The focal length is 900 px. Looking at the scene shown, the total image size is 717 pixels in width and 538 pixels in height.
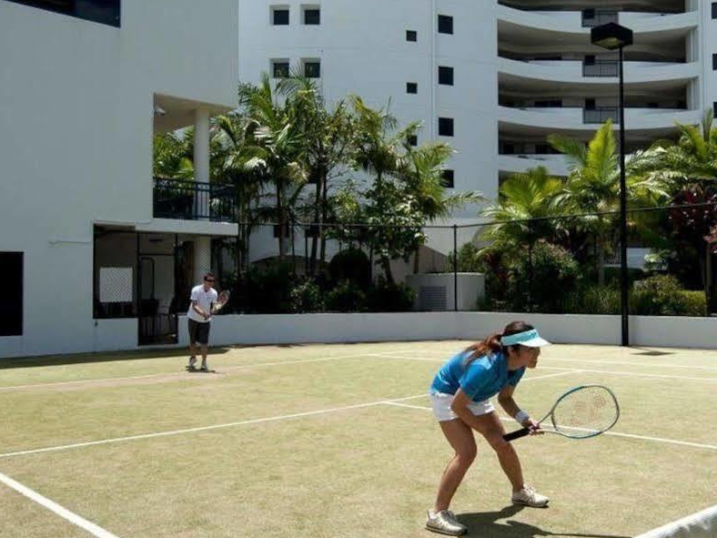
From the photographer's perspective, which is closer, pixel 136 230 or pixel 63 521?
pixel 63 521

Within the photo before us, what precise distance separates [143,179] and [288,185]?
9883 millimetres

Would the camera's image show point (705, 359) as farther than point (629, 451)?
Yes

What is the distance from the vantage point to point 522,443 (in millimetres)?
9901

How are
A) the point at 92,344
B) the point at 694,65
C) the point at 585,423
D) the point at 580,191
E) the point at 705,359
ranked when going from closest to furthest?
the point at 585,423 → the point at 705,359 → the point at 92,344 → the point at 580,191 → the point at 694,65

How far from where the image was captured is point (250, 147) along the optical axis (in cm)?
3171

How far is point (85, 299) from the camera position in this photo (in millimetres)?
23327

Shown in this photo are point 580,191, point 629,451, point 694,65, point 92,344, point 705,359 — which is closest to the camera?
point 629,451

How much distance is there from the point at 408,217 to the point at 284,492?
25.4 m

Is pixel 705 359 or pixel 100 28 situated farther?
pixel 100 28

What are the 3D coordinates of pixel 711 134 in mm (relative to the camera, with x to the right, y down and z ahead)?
(12752, -4870, 31191)

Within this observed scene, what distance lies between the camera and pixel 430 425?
444 inches

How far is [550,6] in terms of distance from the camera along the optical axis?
179 ft

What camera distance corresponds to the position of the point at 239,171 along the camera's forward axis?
31720 mm

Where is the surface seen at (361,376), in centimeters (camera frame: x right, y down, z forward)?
(12, 203, 1726)

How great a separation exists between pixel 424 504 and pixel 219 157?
26.4 meters

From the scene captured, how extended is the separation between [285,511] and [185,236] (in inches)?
831

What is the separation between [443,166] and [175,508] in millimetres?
39010

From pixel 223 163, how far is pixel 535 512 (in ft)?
87.2

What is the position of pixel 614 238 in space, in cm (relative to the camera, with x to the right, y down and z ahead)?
(837, -98, 2850)

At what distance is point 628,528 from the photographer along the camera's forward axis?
21.2 ft

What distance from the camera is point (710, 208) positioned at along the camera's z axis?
24.3 m

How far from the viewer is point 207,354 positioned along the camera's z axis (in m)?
22.0
